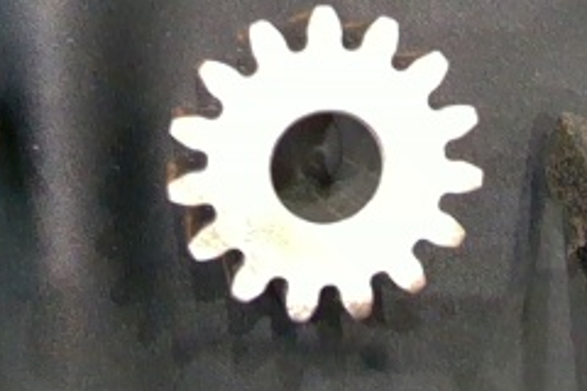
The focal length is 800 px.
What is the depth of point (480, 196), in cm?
12.7
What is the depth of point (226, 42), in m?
0.121
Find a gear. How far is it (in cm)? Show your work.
Position in the image: (338, 81)
Edges: (311, 16), (333, 284)
Apparent size = √((333 − 311)² + (284 − 16)²) = 269 px
True size ≈ 3.4 cm
Distance = focal length × true size ÷ apparent size = 800 × 3.4 ÷ 269 = 10.1 cm
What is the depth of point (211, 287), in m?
0.128
